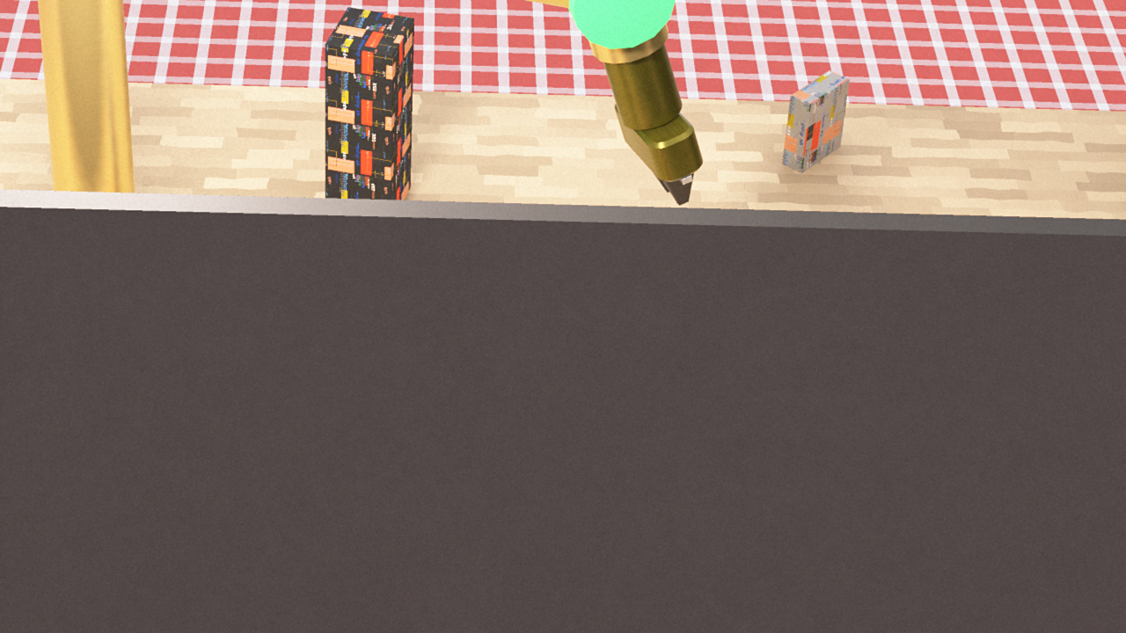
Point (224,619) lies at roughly 1.95 m from the camera.
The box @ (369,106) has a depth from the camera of 2.54 m.
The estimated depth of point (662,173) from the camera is 2.37 m.
